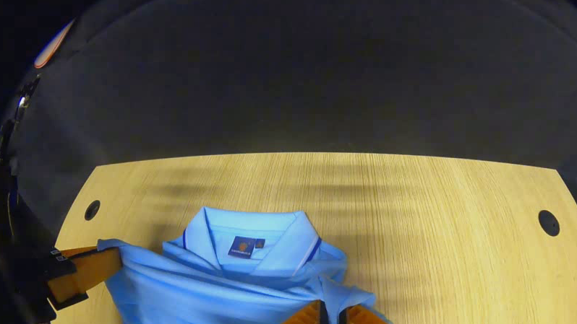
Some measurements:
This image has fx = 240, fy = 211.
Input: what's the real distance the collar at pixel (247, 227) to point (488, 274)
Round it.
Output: Roughly 30 centimetres.
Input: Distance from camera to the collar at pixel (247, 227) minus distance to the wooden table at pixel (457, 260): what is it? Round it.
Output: Roughly 9 centimetres.
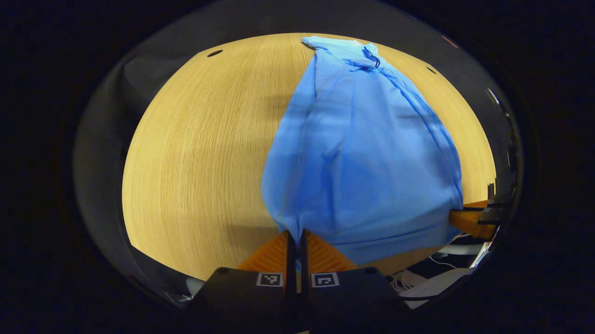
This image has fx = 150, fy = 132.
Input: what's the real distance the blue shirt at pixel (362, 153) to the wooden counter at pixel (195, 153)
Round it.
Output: Roughly 21 centimetres.
